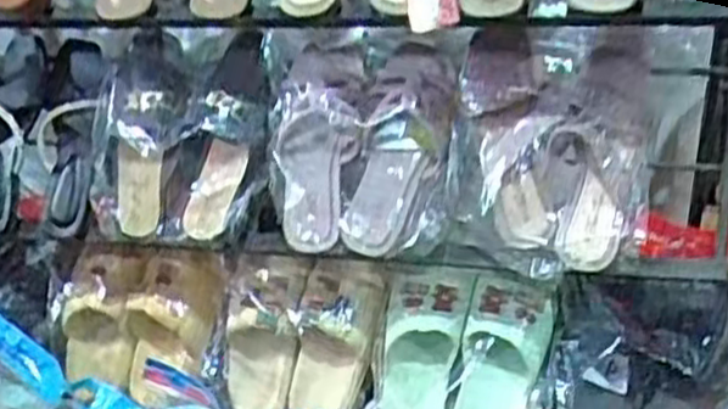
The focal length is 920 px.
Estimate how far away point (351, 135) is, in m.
0.947
